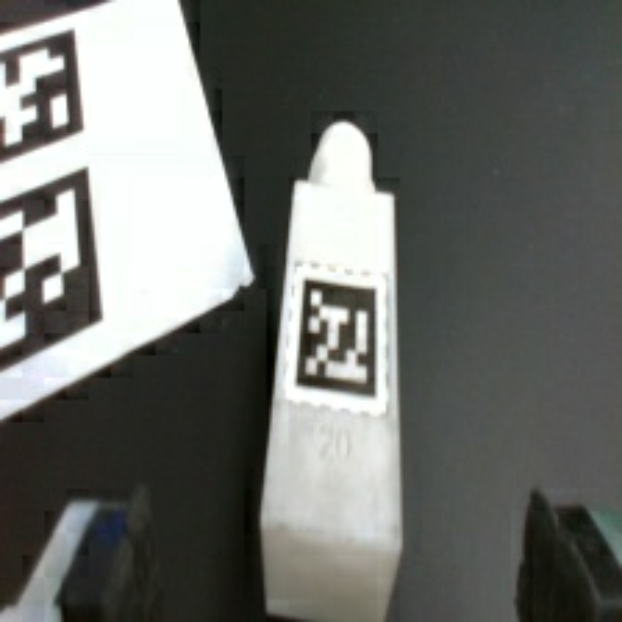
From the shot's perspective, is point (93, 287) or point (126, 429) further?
point (93, 287)

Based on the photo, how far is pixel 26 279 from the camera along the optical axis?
0.508ft

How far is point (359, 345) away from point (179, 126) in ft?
0.377

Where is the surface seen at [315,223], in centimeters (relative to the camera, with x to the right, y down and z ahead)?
(0.0, -1.4, 12.7)

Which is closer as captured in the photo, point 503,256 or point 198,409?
point 198,409

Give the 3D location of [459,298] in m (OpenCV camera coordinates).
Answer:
(0.052, -0.002, 0.157)

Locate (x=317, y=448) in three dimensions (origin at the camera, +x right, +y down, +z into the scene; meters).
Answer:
(0.001, 0.018, 0.100)

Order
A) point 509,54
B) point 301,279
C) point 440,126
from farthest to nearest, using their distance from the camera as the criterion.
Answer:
point 509,54, point 440,126, point 301,279

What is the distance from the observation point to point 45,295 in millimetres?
152

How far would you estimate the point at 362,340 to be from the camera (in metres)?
0.112

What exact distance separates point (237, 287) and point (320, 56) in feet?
0.294

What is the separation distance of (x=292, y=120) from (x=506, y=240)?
0.303 feet

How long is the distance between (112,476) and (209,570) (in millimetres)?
34

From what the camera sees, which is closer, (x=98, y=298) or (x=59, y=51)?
(x=98, y=298)

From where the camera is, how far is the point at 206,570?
0.119m

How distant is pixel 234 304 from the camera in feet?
0.505

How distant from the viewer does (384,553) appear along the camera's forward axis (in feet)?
0.304

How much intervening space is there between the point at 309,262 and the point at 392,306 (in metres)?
0.024

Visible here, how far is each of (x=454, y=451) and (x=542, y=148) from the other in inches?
3.97

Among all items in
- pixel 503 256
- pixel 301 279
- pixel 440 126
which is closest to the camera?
pixel 301 279

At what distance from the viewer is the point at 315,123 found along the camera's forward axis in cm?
19.2

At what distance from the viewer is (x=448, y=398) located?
142 mm

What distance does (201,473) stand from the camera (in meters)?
0.130
